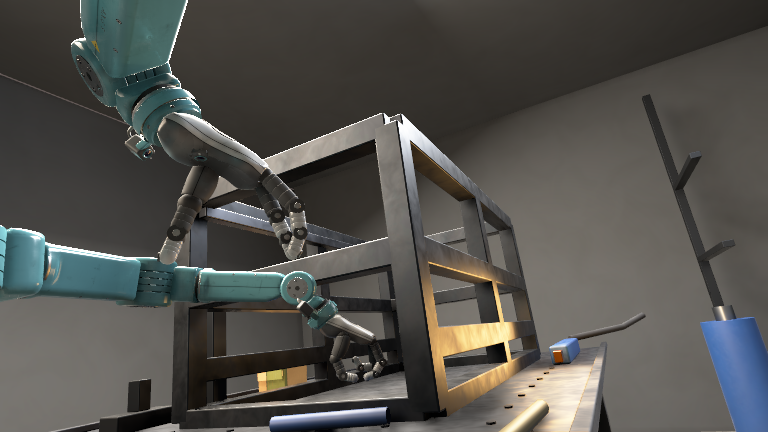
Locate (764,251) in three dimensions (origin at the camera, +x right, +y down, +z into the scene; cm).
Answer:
(312.9, 29.2, 342.1)

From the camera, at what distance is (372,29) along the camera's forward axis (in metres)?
3.183

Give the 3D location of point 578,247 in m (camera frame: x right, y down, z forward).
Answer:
(1.909, 0.309, 4.083)

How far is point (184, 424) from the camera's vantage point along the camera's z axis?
101.4 centimetres

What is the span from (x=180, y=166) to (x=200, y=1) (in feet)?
7.093

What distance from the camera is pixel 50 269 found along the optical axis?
1.900 feet

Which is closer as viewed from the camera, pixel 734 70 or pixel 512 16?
pixel 512 16

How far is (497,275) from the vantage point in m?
1.410

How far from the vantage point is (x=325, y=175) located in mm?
5731

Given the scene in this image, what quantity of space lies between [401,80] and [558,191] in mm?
1963

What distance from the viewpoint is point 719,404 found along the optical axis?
335.8 centimetres

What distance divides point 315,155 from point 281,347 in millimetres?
4649

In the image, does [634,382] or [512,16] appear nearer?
[512,16]

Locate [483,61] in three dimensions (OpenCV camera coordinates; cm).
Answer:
(89.1, -138.4, 372.6)

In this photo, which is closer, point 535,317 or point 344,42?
point 344,42

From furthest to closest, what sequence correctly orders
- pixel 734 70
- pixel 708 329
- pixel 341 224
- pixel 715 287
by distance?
pixel 341 224 > pixel 734 70 > pixel 715 287 > pixel 708 329

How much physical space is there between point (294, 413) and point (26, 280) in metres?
0.544

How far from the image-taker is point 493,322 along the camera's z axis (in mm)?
1292

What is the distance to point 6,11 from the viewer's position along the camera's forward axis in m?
2.646

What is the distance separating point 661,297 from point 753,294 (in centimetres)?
63.4

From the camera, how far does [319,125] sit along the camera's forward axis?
4.442 metres

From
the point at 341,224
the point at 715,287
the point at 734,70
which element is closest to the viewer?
the point at 715,287

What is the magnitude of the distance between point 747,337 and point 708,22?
2.785 metres
